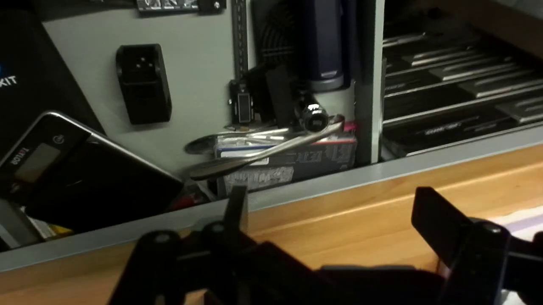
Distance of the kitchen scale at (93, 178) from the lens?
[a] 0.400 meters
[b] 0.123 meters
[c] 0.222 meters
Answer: a
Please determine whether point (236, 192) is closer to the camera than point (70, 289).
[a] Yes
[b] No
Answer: a
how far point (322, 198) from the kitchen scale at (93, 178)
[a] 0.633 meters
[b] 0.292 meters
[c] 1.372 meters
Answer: b
